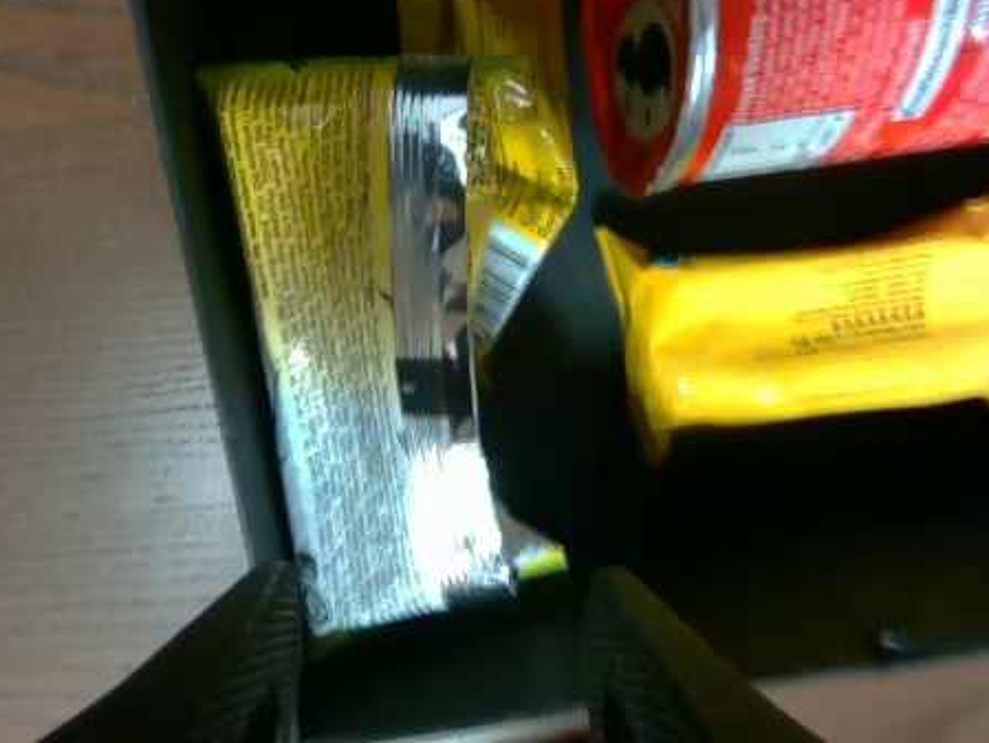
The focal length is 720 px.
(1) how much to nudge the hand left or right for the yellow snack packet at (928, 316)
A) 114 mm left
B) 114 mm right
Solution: B)
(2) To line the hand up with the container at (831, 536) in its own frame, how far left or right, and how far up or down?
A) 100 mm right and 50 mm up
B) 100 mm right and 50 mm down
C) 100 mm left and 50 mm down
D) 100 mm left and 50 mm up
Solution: B)
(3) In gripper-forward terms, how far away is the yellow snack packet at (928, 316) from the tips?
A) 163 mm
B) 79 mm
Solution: B)
